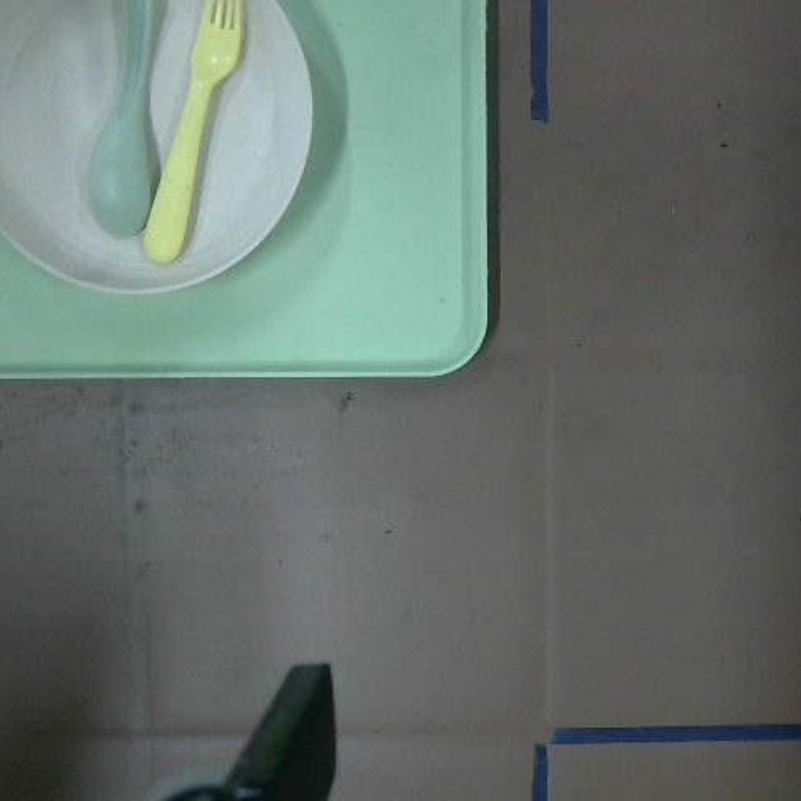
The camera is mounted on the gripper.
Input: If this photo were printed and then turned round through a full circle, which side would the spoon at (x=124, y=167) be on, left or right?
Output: left
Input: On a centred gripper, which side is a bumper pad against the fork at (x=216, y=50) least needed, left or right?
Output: right
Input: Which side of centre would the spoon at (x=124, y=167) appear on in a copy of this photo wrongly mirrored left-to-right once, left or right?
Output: right
